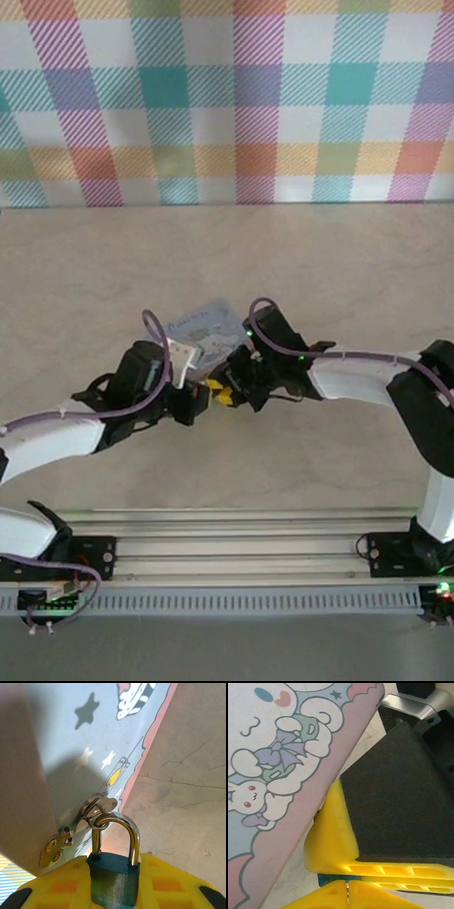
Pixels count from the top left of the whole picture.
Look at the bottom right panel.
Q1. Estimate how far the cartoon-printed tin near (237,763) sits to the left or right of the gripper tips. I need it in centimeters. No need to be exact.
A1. Looks like 4 centimeters left.

